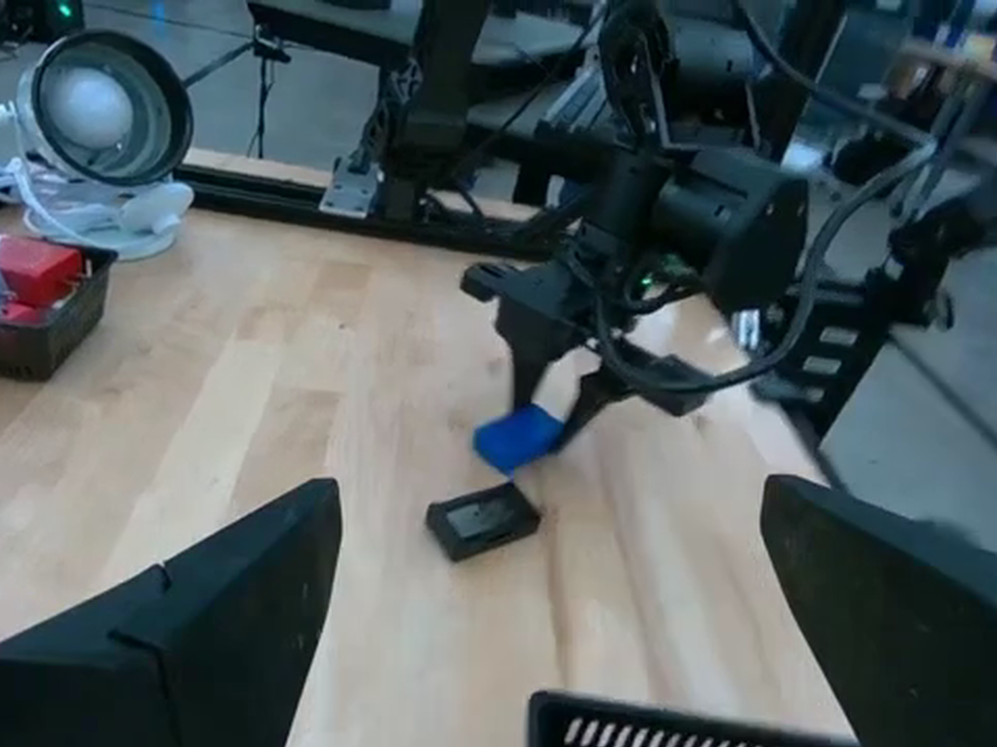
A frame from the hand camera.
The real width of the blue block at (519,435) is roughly 36 millimetres.
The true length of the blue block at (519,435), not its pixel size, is 56 millimetres.
